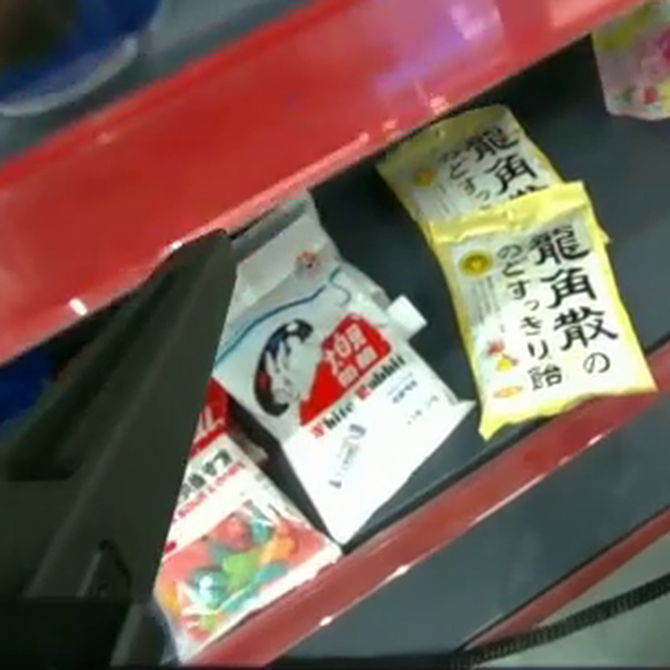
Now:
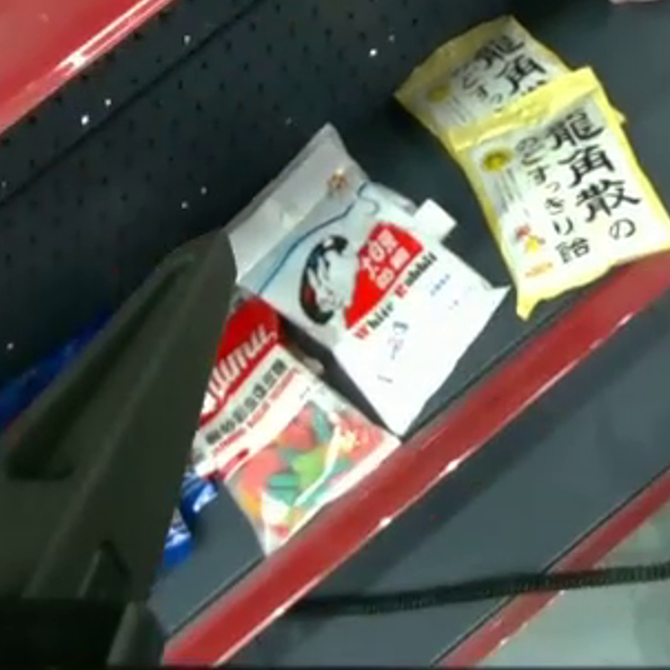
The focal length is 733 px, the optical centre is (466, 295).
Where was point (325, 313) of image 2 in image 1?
[279, 405]
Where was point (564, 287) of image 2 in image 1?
[531, 414]
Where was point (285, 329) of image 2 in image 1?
[234, 415]
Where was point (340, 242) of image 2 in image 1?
[305, 329]
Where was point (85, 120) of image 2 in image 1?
hidden
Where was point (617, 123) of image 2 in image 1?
[603, 246]
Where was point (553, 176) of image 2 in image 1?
[533, 293]
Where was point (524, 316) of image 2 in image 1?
[486, 436]
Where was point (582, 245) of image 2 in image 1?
[555, 373]
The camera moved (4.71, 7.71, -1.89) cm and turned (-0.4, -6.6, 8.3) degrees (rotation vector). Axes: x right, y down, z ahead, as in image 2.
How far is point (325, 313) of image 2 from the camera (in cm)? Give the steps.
In image 1: (279, 405)
Lens distortion: small
Corrected for the turn = (279, 405) rotated by (0.4, 6.6, -8.3) degrees = (384, 417)
Parallax in y = 417 - 313 = 104 px
Pixels from centre = 417 - 295 = 122 px
Depth = (focal length · move down - pixels from centre · move ahead) / parallax = (733 · 7.71 - 122 · (-1.89)) / 104 = (5651.43 - (-230.58)) / 104 = 5882.01 / 104 = 56.6 cm
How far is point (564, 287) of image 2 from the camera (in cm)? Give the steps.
In image 1: (531, 414)
Lens distortion: small
Corrected for the turn = (531, 414) rotated by (0.4, 6.6, -8.3) degrees = (634, 394)
Parallax in y = 394 - 287 = 107 px
Pixels from centre = 394 - 295 = 99 px
Depth = (focal length · move down - pixels from centre · move ahead) / parallax = (733 · 7.71 - 99 · (-1.89)) / 107 = (5651.43 - (-187.11)) / 107 = 5838.54 / 107 = 54.6 cm
